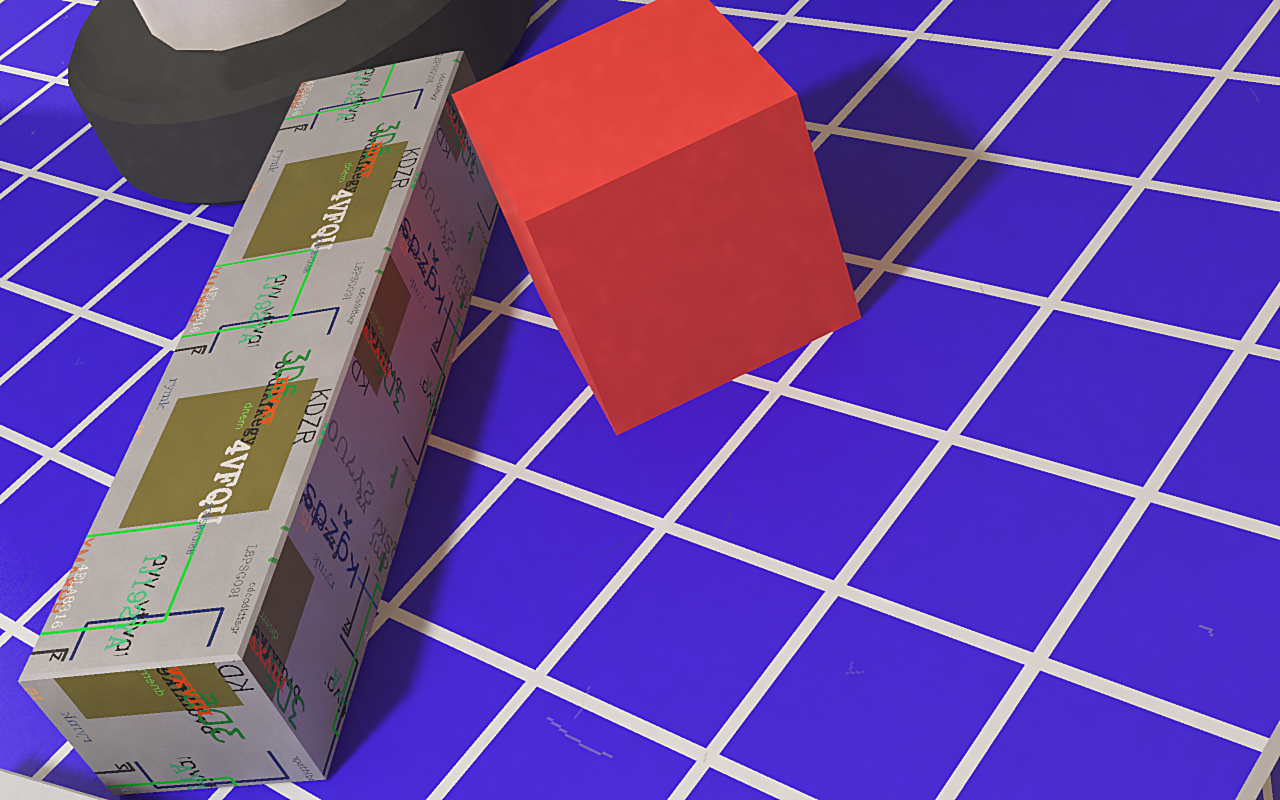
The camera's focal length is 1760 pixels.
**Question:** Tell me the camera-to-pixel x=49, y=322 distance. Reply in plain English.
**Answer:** The range from the camera to pixel x=49, y=322 is 0.478 meters.

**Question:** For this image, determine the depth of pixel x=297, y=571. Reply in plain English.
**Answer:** In this image, the depth of pixel x=297, y=571 is roughly 0.326 meters.

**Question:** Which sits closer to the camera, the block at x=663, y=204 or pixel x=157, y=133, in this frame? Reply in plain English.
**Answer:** Of the block at x=663, y=204 and pixel x=157, y=133, the one in front from the camera's view is the block at x=663, y=204.

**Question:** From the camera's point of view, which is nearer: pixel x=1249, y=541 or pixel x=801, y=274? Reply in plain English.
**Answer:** Between pixel x=1249, y=541 and pixel x=801, y=274, the one more in the foreground is pixel x=1249, y=541.

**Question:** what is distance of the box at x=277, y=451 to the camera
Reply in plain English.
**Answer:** The box at x=277, y=451 is at a depth of 0.342 meters.

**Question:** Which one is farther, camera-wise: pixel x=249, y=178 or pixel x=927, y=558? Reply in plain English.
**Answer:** When pixel x=249, y=178 and pixel x=927, y=558 are compared by camera distance, the farther is pixel x=249, y=178.

